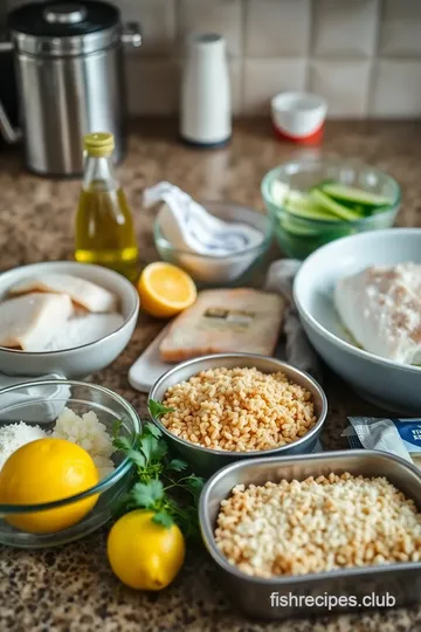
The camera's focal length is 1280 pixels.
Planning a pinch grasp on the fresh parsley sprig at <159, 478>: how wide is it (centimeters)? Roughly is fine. 7
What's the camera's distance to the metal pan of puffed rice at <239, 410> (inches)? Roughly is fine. 44
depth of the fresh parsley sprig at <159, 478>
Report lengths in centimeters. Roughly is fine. 111
